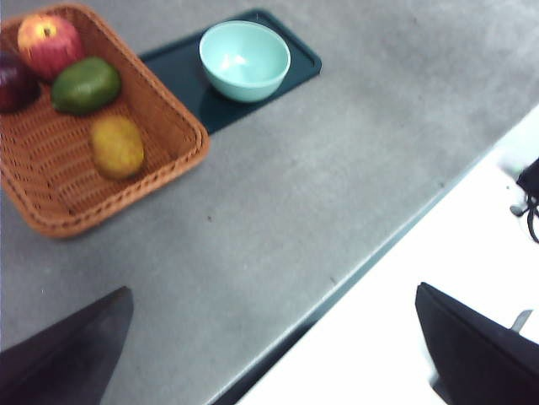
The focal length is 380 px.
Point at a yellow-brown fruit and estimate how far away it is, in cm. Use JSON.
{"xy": [116, 147], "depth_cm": 40.8}
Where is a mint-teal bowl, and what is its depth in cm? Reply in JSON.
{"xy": [245, 62], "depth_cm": 56.7}
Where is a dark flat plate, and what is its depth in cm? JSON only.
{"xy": [298, 58], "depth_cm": 60.4}
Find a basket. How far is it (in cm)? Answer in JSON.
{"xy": [50, 169], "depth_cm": 43.3}
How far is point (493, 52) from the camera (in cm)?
70.4
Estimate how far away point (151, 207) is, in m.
0.44
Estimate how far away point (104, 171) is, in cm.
41.7
